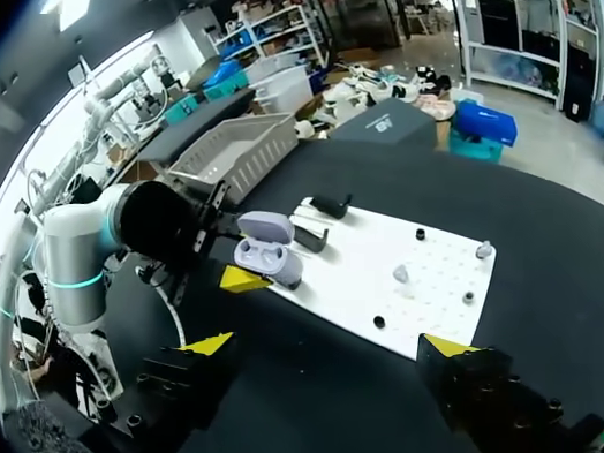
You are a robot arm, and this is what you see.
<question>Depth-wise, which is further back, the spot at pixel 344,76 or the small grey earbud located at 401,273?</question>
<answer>the spot at pixel 344,76</answer>
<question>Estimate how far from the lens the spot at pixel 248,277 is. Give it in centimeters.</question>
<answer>18.0 cm</answer>
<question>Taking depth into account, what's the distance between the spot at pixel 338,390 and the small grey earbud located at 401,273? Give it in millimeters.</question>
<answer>141 mm</answer>
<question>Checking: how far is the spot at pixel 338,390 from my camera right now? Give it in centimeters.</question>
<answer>21.0 cm</answer>
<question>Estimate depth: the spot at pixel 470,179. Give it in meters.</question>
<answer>0.309 m</answer>
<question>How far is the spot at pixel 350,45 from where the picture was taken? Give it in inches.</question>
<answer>119.1 in</answer>
